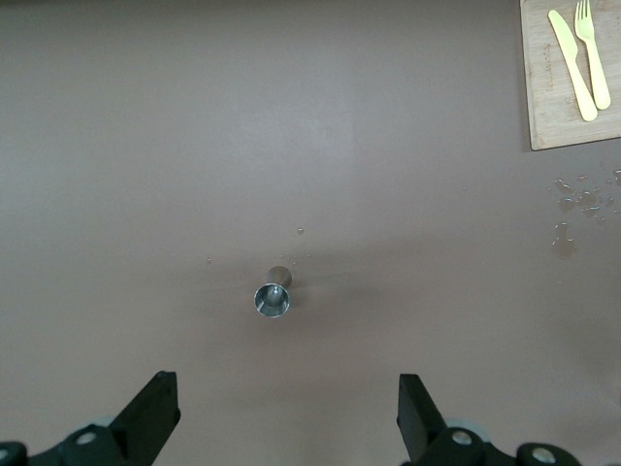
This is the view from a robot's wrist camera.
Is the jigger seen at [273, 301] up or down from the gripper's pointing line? Down.
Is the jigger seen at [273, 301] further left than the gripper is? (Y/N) Y.
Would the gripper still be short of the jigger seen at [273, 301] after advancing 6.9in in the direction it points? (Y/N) Y.
